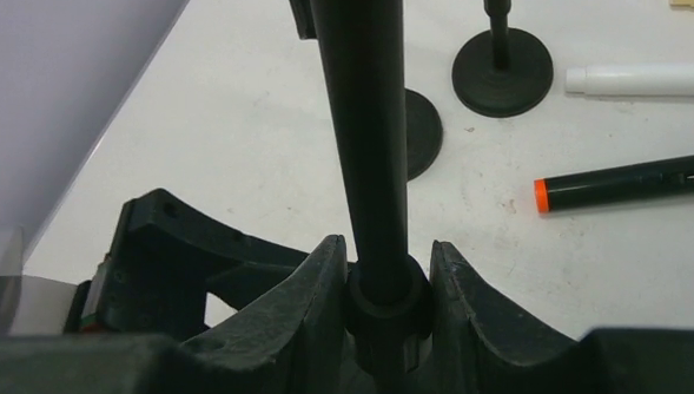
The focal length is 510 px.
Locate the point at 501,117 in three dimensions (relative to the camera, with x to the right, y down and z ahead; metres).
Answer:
(0.168, -0.086, 0.539)

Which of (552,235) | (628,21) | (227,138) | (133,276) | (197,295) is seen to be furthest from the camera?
(227,138)

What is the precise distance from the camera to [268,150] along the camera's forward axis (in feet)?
2.014

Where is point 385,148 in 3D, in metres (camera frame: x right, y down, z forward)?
(0.007, -0.008, 0.085)

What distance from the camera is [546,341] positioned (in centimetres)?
7.3

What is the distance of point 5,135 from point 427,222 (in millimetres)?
513

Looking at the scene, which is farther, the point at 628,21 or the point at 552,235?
the point at 628,21

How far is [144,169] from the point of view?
2.165 feet

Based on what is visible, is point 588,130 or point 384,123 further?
point 588,130

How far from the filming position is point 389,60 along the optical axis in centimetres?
7.2

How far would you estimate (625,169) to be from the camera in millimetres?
449

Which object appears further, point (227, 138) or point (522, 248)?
point (227, 138)

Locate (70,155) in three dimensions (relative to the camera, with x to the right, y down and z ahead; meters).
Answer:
(-0.372, -0.057, 0.726)

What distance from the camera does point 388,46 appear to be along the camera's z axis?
0.070 m

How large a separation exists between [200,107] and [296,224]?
218 mm

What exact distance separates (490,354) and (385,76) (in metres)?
0.041

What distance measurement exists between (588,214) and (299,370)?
470mm

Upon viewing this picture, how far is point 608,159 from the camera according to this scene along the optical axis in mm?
487

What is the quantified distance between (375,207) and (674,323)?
0.442 meters

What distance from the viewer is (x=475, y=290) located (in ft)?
0.323

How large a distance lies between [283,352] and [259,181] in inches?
21.32

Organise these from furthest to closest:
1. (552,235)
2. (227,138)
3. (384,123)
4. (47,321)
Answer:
(227,138) → (552,235) → (47,321) → (384,123)

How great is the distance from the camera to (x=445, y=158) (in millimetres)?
542
